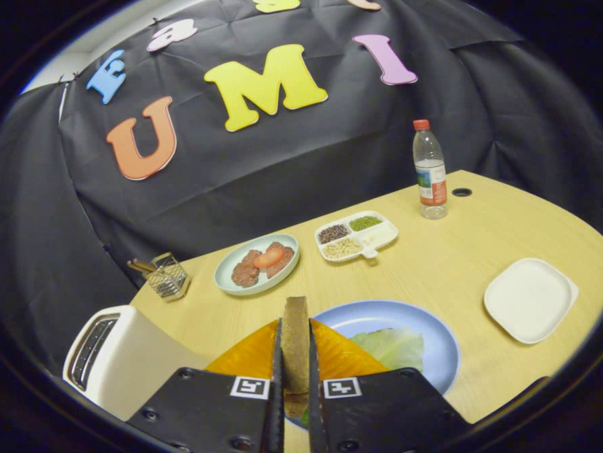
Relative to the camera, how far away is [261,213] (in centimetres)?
73.4

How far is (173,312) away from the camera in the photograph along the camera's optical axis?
15.33 inches

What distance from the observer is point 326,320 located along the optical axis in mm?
254

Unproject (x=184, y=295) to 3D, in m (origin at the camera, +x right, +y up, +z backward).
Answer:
(-0.290, -0.193, -0.455)

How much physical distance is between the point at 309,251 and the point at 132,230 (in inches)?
28.57

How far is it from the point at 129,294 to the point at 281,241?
0.767 metres

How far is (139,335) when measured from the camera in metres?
0.133

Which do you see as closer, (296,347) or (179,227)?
(296,347)

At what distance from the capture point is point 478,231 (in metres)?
0.318

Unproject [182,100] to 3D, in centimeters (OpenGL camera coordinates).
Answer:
(-42.4, 51.2, -55.3)

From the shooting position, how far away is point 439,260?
0.303m

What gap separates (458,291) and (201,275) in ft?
1.898

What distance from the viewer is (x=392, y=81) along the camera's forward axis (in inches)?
22.08

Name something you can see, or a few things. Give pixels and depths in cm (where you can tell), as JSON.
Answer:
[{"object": "blue plate", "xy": [406, 316], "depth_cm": 21.9}, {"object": "wooden table", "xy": [460, 249], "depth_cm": 30.3}, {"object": "water bottle", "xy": [430, 171]}, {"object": "white square tray", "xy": [531, 299]}, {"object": "small wire basket", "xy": [167, 276]}, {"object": "white toaster", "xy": [119, 360]}]

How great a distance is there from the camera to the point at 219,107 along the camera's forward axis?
589mm

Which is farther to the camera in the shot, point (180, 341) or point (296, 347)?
point (180, 341)

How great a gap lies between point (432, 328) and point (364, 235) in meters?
0.273

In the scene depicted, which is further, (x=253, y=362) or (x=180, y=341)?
(x=180, y=341)
